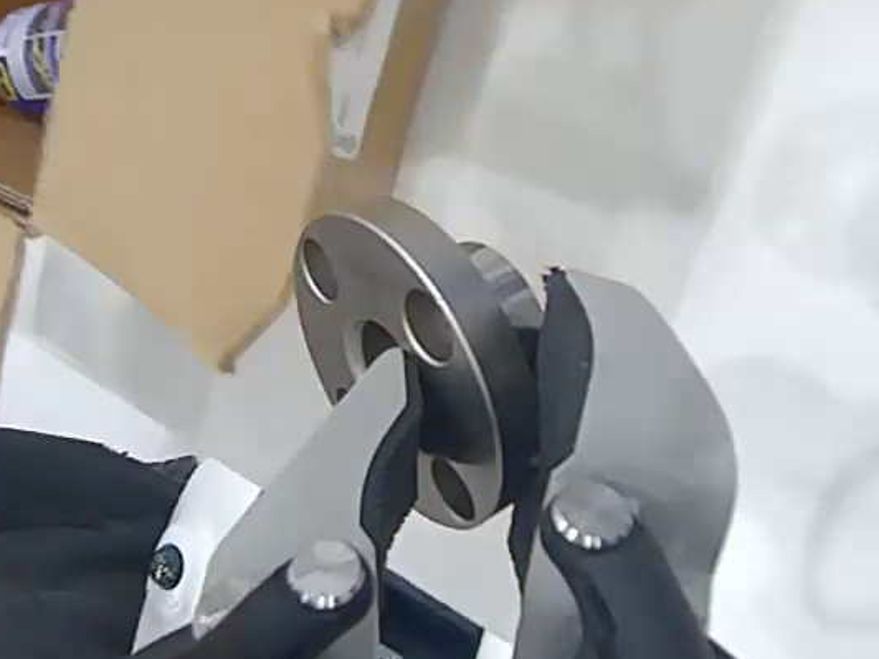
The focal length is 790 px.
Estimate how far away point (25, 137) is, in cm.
38.6
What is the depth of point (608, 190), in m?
0.30
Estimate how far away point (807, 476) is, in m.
0.26
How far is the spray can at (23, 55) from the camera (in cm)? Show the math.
Physical size: about 5.4 cm
Opposite edges: (15, 105), (32, 6)
Apparent size = sqrt((32 - 15)^2 + (105 - 6)^2) = 100 px
Distance from the camera = focal length * physical size / apparent size = 790 * 5.4 / 100 = 42.7 cm
